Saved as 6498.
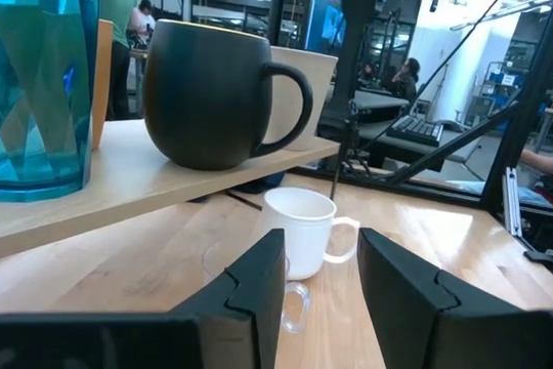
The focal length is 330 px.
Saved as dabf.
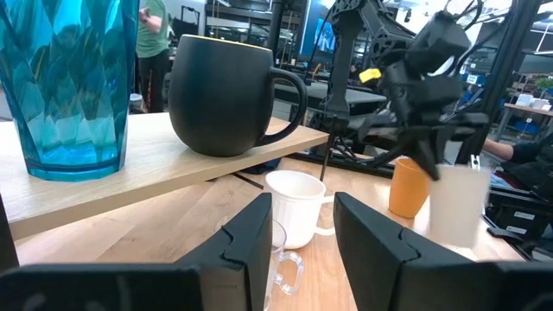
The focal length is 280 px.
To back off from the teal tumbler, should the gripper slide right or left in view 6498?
right
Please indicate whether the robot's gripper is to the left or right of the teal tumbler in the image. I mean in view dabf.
right
